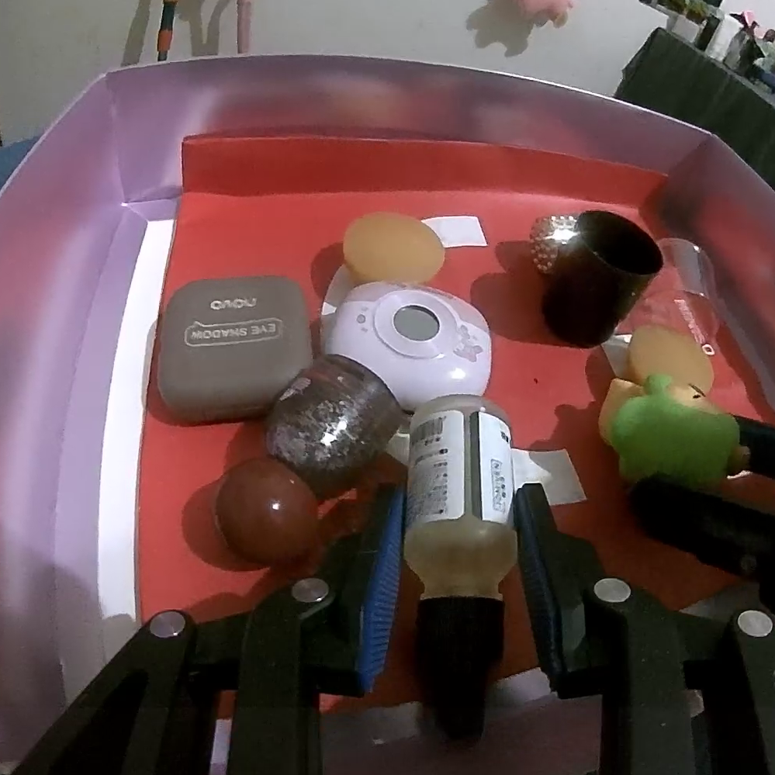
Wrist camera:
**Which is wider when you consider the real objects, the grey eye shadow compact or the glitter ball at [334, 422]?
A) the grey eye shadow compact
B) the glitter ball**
A

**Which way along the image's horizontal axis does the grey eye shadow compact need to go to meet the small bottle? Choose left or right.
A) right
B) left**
A

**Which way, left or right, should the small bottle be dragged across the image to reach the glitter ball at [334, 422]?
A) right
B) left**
B

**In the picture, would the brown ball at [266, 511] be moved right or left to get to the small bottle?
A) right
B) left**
A

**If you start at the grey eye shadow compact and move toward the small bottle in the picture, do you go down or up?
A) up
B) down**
B

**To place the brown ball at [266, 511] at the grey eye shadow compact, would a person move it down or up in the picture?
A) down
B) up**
B

